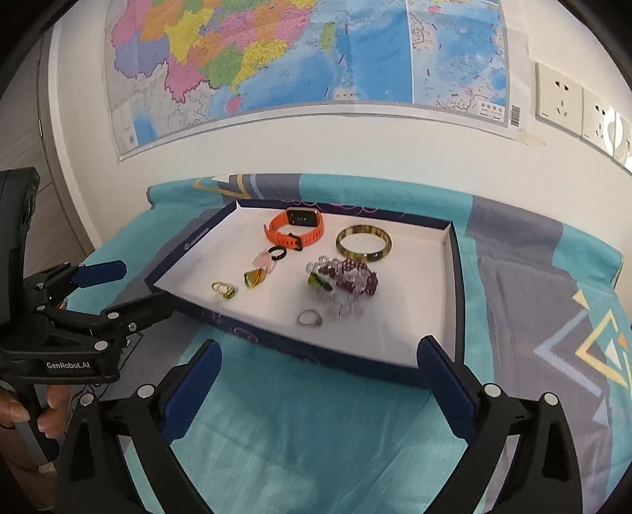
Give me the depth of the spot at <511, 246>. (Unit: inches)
Its depth is about 11in.

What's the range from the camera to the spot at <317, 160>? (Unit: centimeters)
Depth: 34cm.

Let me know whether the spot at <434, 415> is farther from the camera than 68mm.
Yes.

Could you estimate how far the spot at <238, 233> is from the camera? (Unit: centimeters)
That's 31cm.

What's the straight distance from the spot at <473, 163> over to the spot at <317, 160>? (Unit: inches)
I get 9in.

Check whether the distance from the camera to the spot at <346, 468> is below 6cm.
No.

